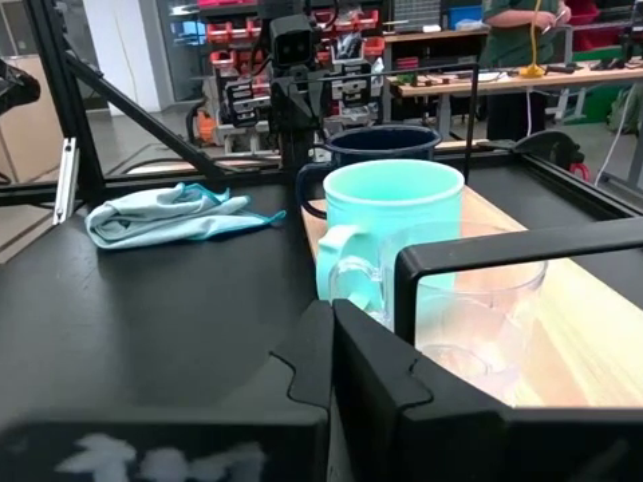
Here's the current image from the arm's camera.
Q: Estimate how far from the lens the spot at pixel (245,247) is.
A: 51.6 centimetres.
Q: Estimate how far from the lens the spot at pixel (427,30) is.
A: 336.0 centimetres.
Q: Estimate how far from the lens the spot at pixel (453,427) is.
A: 4.5 centimetres.
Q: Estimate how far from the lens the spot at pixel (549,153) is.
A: 75.8 centimetres.
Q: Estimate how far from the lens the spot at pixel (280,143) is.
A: 72.4 centimetres.
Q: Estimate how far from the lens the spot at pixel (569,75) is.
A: 244.6 centimetres.
